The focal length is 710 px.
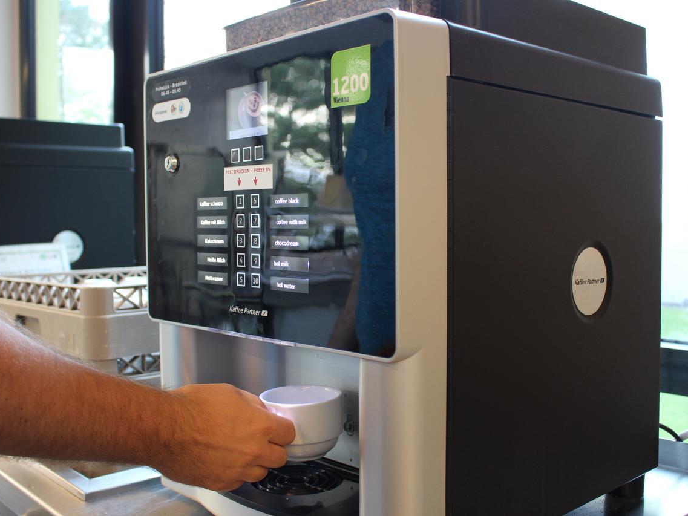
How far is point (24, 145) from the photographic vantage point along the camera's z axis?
1428mm

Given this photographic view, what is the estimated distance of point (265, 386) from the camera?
64 cm

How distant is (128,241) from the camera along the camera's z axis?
1.57 metres

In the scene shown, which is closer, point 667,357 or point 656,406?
point 656,406

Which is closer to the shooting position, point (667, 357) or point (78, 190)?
point (667, 357)

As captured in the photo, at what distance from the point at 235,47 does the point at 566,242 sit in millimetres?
358

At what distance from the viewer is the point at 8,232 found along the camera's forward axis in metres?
1.39

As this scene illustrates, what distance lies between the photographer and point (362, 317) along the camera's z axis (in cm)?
47

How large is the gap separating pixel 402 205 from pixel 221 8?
131cm

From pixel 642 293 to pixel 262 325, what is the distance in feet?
1.12

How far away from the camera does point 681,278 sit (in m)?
0.99

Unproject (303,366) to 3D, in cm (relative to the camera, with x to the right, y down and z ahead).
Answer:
(-3, 9, 60)

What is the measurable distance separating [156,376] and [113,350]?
0.09 metres

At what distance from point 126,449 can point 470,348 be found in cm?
26

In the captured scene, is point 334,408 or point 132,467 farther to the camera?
point 132,467

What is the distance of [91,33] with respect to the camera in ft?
7.72

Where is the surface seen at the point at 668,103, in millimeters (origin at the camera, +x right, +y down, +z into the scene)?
(454, -216, 990)

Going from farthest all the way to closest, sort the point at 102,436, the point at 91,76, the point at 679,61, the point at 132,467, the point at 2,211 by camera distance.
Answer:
1. the point at 91,76
2. the point at 2,211
3. the point at 679,61
4. the point at 132,467
5. the point at 102,436

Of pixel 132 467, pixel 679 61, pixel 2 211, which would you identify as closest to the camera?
pixel 132 467

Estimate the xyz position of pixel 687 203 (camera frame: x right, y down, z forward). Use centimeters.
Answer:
(47, -7, 97)

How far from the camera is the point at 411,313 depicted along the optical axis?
0.45 metres

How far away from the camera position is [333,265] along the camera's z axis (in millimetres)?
491

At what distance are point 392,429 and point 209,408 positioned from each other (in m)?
0.15
